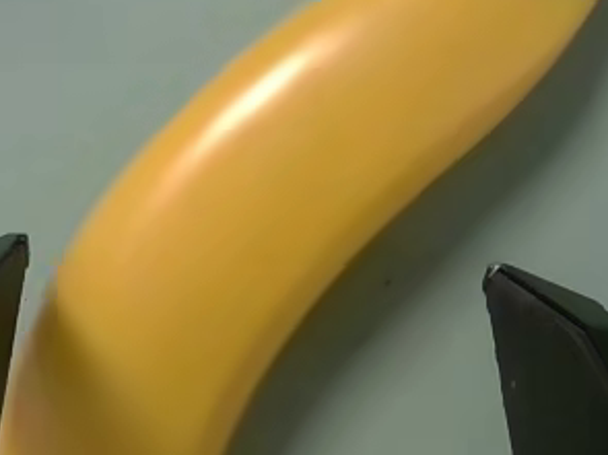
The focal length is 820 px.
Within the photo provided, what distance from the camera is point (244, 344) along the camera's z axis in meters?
0.13

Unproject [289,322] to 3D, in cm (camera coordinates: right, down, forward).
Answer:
(-0.3, 1.5, 13.1)

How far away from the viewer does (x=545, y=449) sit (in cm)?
10.9

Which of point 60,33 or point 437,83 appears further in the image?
point 60,33

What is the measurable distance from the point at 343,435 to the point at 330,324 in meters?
0.02

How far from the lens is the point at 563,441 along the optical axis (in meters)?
0.10

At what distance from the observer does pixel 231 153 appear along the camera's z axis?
119 millimetres

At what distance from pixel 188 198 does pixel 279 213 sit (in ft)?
0.04

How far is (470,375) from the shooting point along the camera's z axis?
0.15m

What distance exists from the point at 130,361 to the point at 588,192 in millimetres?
81

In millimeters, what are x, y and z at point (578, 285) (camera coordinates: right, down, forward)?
(45, 10, 144)

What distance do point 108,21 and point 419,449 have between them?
3.87 inches

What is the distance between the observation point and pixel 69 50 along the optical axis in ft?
0.51

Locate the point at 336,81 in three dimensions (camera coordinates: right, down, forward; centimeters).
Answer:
(0.4, -2.1, 11.9)

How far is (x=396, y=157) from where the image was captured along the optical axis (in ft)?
0.40

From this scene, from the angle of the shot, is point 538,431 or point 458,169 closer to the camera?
point 538,431

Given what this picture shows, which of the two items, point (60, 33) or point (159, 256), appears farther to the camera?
point (60, 33)

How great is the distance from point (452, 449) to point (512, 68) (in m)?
0.07

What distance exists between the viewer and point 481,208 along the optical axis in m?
0.14

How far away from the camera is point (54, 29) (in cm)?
15.5

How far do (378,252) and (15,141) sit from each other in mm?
74
